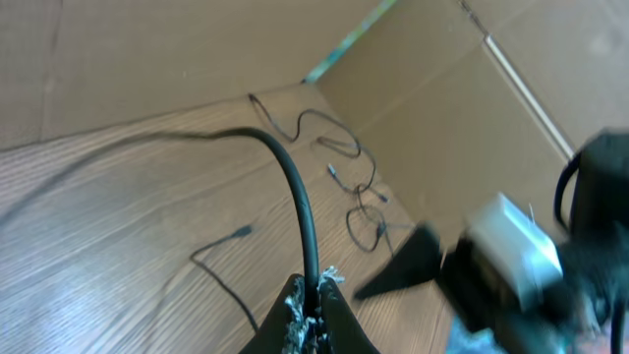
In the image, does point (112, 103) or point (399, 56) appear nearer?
point (112, 103)

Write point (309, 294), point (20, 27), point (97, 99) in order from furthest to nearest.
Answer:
point (97, 99) > point (20, 27) > point (309, 294)

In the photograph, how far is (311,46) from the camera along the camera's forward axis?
0.760 m

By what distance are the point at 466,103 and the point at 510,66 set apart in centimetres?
12.5

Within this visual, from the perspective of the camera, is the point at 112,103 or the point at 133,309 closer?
the point at 133,309

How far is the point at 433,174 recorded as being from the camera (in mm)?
925

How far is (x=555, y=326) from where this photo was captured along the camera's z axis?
186mm

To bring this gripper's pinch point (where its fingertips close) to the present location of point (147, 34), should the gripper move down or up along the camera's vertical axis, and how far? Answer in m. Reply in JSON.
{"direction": "up", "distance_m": 0.213}

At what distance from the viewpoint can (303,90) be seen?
96.0 cm

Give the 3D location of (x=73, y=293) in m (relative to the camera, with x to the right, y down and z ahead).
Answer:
(-0.297, 0.142, 0.387)

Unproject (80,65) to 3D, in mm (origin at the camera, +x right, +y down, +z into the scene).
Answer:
(-278, -132, 373)

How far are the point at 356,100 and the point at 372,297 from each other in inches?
31.64

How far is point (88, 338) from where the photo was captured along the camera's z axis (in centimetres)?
37.5

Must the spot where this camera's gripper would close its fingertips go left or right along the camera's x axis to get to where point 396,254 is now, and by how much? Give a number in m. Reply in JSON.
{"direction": "right", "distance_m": 0.061}

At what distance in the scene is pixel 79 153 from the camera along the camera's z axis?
467 millimetres

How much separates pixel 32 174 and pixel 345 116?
77.8 centimetres

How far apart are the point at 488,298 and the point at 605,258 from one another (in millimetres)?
74

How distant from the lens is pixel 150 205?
1.637 feet

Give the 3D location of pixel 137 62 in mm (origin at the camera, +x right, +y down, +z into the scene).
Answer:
(-243, -157, 431)

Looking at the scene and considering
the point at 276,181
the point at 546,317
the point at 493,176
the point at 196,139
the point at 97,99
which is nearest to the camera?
the point at 546,317

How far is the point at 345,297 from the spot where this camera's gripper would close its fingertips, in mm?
620

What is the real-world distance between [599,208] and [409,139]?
0.751 metres

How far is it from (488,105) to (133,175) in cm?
80.1

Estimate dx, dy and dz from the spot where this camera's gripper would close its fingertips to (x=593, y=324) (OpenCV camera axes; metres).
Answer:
(0.170, 0.056, 0.098)

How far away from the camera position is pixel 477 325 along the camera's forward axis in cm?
22.7

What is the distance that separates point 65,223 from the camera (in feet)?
1.363

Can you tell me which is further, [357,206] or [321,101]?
[321,101]
